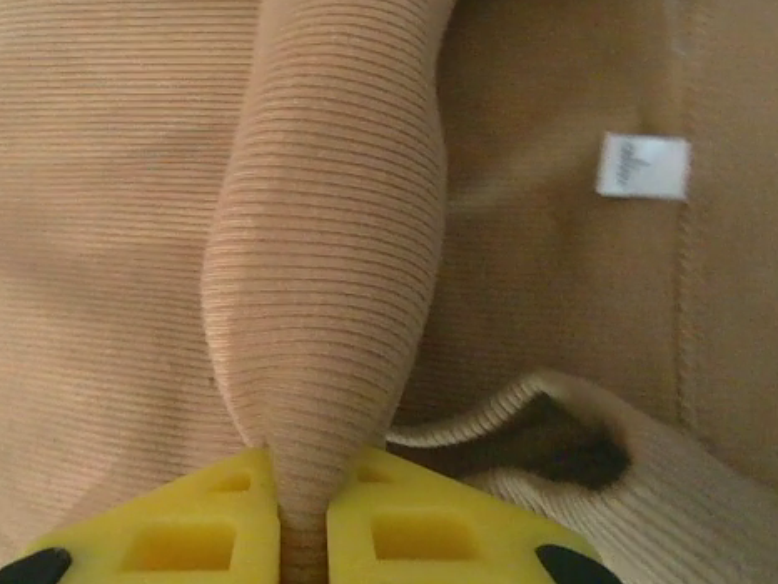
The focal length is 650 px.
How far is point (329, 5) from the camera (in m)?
0.100
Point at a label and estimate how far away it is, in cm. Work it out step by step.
Position in the image: (645, 167)
Endpoints: (642, 197), (645, 136)
Apparent size = √((645 - 642)² + (197 - 136)²) = 61 px
Actual size ≈ 1.2 cm
Distance = focal length × actual size / apparent size = 650 × 1.2 / 61 = 12.8 cm
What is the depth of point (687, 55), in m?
0.124
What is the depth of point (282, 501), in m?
0.074
